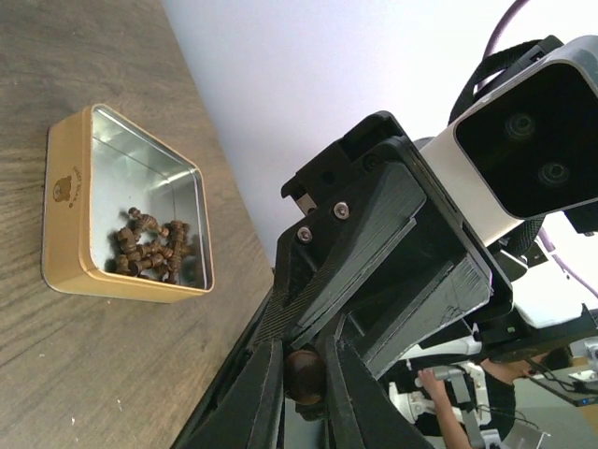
Query: Is the spot at pixel x=485, y=247 located more distant from the camera compared to the spot at pixel x=163, y=351?
Result: no
Query: Is the spot at pixel x=60, y=334 located more distant from the camera compared to the spot at pixel x=479, y=352?
Result: no
Query: Is the spot at pixel x=249, y=261 located more distant from the camera compared to the spot at pixel x=348, y=330?
Result: yes
Query: Say whether the spot at pixel x=525, y=251 is located less than 100 mm from the camera that shot this.
Result: no
Query: Next, the distance between the spot at pixel x=163, y=351 and the spot at pixel x=348, y=330. Answer in mm. Reply in plain English.
Result: I get 348 mm.
Query: Find the real distance, not the image one, between the spot at pixel x=60, y=334 and the spot at pixel x=485, y=247. Answer in mm. Reply in plain English.
Result: 343 mm
Query: What distance separates the spot at pixel x=249, y=261 from the spot at pixel x=525, y=251? Answer in mm. Reply in plain English.
Result: They're about 524 mm apart.
